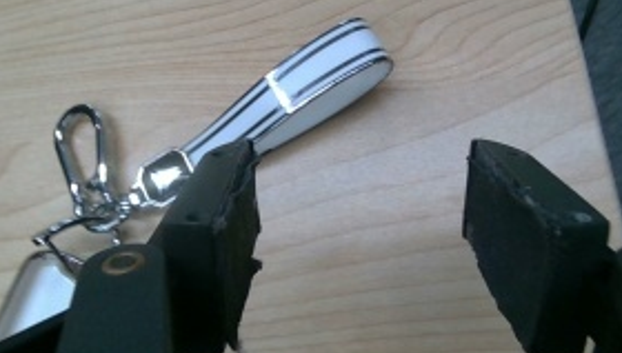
What is the distance between the camera and the carabiner clip seen at <81, 152>?
A: 26.4 centimeters B: 17.7 centimeters

B

Depth-wise, how much farther is the surface at <149, 41> than the surface at <267, 265>?
A: 2.8 centimeters B: 1.8 centimeters

A

Estimate depth: the surface at <3, 163>.
A: 4.9 centimeters B: 18.2 centimeters C: 35.2 centimeters D: 9.4 centimeters

B

Of the surface at <158, 265> and the surface at <261, 136>, which sits deeper in the scene?
A: the surface at <261, 136> B: the surface at <158, 265>

A

Estimate how far from the lens the surface at <463, 9> is.
A: 7.8 centimeters B: 15.8 centimeters

B

How far is the surface at <372, 305> from where the picture was taken?
A: 6.7 centimeters B: 14.4 centimeters

B

